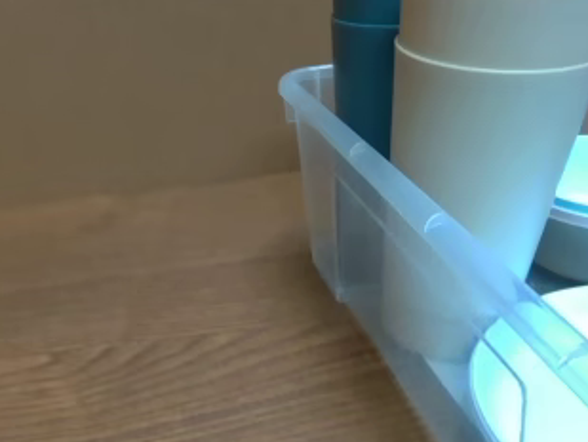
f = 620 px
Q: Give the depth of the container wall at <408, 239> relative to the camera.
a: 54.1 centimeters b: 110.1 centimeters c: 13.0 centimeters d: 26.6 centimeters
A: d
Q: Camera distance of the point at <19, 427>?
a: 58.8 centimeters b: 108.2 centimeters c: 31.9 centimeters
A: c
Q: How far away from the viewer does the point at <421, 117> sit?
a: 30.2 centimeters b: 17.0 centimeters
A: a
